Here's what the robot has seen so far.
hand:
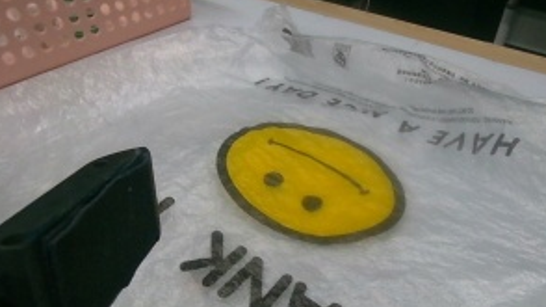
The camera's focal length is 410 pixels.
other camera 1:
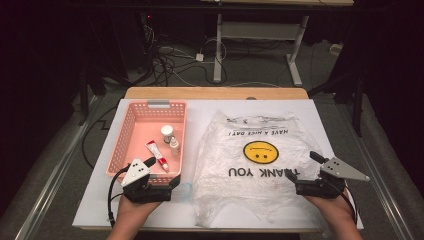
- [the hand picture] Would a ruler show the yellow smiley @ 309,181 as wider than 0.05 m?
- Yes
